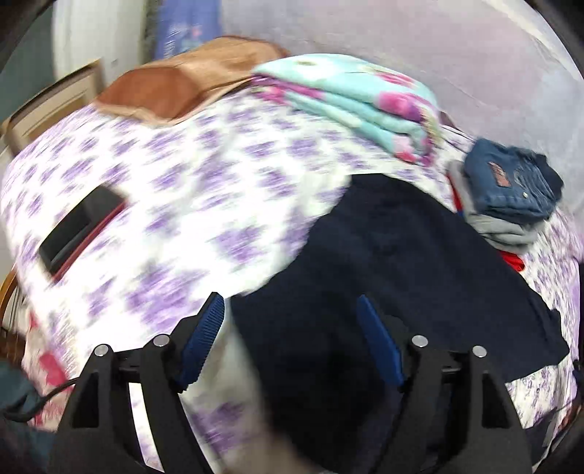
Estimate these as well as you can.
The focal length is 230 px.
Q1. Depth of the point at (339, 335) from the viewer?
A1. 6.4 inches.

Q2. Depth of the point at (386, 179) from the viewer?
A2. 11.4 inches.

Q3. Depth of the point at (173, 262) from the viewer?
A3. 7.3 inches.

